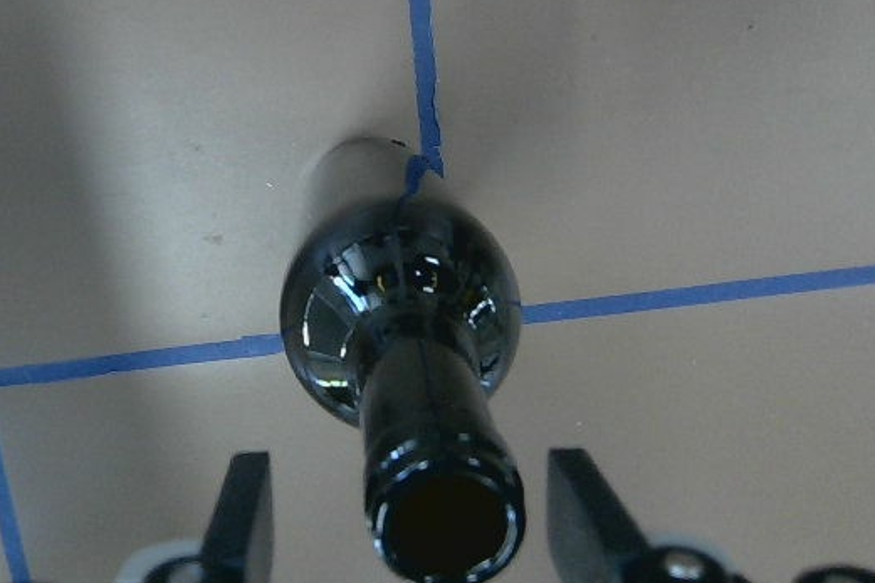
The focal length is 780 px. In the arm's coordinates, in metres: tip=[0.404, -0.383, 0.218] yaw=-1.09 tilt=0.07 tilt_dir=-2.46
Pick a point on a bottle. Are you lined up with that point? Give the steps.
Bottle: at (400, 315)
Spot straight below the gripper: (406, 486)
Error right in the image ≈ 0.003 m
Error up in the image ≈ 0.021 m
Image right, in the arm's axes = (cos(yaw), sin(yaw)) = (cos(-1.09), sin(-1.09)) = (0.462, -0.887)
Image up, in the arm's axes = (-sin(yaw), cos(yaw)) = (0.887, 0.462)
Move = error right × image right + error up × image up = 0.003 × (0.462, -0.887) + 0.021 × (0.887, 0.462) = (0.020, 0.007) m
Target = tip + move = (0.404, -0.383) + (0.020, 0.007) = (0.424, -0.376) m
Distance to move = √(0.020² + 0.007²) = 0.021 m
Lined up (within 0.02 m)? 0.021 ≥ 0.02, so no
